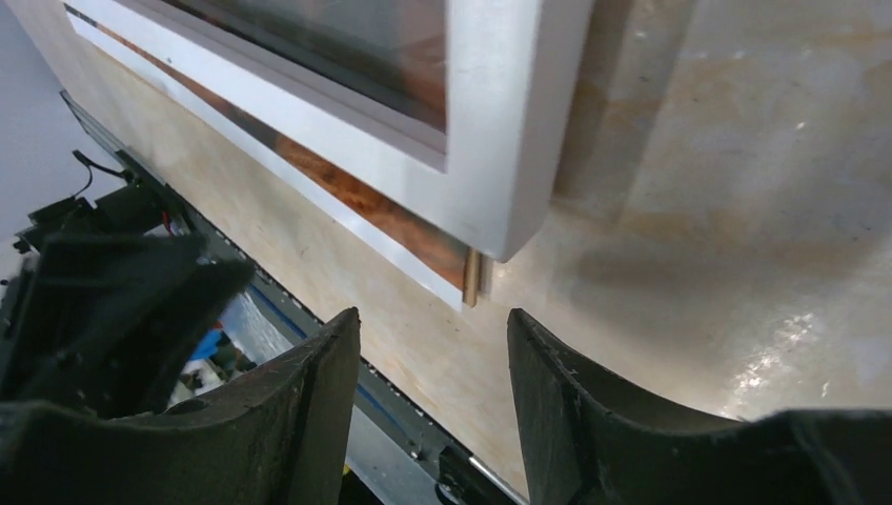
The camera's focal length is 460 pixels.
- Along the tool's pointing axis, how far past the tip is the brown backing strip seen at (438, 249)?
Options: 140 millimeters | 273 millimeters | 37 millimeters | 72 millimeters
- 37 millimeters
